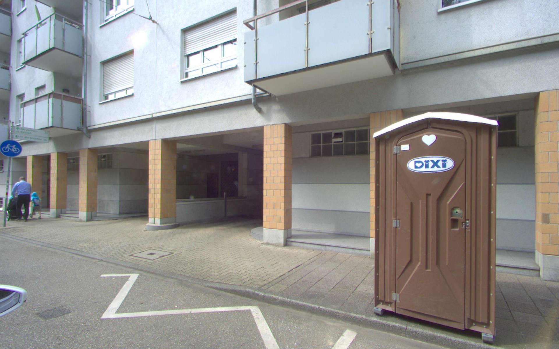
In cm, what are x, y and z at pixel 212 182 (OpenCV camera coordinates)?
(-415, 15, 1769)

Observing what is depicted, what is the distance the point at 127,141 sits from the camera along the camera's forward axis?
32.7ft

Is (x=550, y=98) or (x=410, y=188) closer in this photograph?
(x=410, y=188)

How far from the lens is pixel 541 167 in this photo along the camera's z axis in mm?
4522

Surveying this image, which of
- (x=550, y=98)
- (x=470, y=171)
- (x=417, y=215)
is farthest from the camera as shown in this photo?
(x=550, y=98)

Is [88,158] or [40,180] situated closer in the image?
[88,158]

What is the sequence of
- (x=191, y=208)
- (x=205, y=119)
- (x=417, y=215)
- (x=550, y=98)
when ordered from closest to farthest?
(x=417, y=215)
(x=550, y=98)
(x=205, y=119)
(x=191, y=208)

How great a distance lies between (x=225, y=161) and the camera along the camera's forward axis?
16313 millimetres

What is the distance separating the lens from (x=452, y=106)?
5151 millimetres

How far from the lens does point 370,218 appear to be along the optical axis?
699 cm

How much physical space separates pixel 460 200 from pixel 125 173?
517 inches

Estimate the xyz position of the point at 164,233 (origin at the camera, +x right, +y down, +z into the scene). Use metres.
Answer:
(-3.39, 1.52, 8.43)

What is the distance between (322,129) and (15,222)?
12113mm

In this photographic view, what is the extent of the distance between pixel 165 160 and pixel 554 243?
9.31 m

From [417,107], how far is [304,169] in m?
3.35

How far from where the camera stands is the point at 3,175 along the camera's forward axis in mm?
16071

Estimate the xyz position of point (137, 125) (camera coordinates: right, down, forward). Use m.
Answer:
(-4.83, -1.77, 9.71)

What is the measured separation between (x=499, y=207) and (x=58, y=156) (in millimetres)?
15582

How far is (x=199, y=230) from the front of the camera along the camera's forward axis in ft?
27.8

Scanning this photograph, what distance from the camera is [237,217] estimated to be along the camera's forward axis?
39.5ft

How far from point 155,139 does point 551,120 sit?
9.48 m

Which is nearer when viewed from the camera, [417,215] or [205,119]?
[417,215]

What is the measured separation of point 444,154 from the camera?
2897 millimetres
